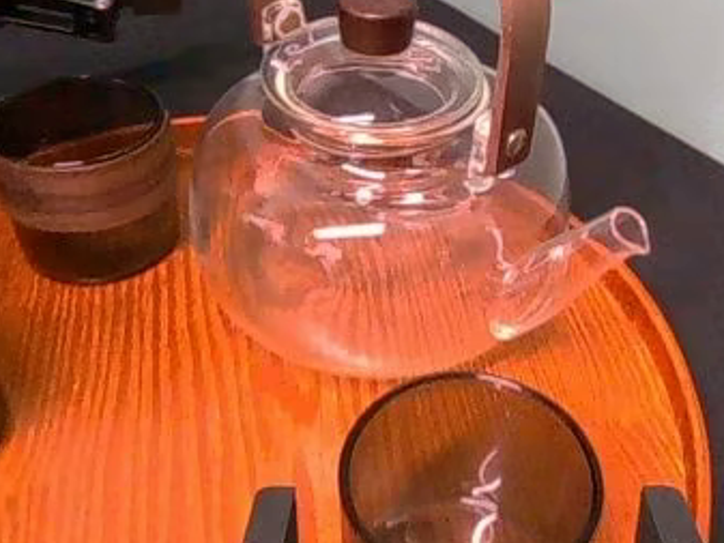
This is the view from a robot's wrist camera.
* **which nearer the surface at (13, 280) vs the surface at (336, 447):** The surface at (336, 447)
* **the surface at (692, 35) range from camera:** 42.5 cm
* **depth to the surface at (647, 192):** 41.0 cm
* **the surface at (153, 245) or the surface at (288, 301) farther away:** The surface at (153, 245)
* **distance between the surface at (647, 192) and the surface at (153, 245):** 23.5 cm
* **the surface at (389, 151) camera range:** 27.2 cm
